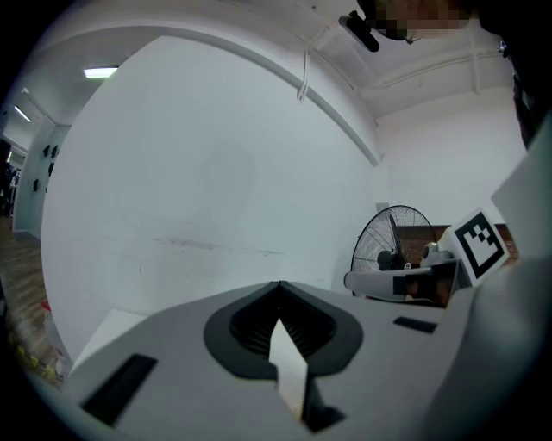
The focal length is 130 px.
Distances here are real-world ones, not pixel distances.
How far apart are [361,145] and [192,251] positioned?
66.39 inches

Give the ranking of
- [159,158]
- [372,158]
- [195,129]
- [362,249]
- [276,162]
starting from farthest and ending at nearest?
[372,158], [362,249], [276,162], [195,129], [159,158]

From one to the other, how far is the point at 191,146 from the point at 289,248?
0.589m

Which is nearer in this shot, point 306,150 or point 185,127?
point 185,127

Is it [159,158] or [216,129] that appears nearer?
[159,158]

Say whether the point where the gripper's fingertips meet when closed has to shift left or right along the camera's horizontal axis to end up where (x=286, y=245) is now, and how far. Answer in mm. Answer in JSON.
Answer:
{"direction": "right", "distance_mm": 46}

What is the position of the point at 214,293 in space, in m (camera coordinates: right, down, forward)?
(-0.226, 0.274, 0.418)

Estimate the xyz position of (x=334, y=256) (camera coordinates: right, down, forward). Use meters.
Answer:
(0.388, 0.243, 0.797)

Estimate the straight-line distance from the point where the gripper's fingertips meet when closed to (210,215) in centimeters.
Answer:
40.5

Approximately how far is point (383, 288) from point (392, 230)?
872mm

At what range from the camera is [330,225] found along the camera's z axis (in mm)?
785

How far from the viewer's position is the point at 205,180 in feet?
1.385

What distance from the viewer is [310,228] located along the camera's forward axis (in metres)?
0.683

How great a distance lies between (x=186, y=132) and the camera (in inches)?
14.79

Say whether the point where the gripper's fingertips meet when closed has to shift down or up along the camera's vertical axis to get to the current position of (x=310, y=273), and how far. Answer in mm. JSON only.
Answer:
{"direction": "down", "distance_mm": 247}

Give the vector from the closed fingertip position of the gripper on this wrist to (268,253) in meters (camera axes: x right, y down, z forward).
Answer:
(-0.037, 0.093, 0.436)

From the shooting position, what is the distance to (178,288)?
0.355m

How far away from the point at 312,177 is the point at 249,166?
37.8cm

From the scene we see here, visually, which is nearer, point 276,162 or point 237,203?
point 237,203

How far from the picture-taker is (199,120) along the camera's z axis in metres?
0.398

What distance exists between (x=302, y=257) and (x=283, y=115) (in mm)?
788

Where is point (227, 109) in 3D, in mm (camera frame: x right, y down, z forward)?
(-212, -487, 454)

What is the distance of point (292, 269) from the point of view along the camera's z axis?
610mm

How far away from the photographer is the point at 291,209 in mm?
618

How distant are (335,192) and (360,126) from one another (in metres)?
1.037

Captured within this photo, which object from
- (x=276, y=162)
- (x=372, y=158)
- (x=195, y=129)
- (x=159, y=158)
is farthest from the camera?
(x=372, y=158)

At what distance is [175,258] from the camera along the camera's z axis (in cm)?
36.1
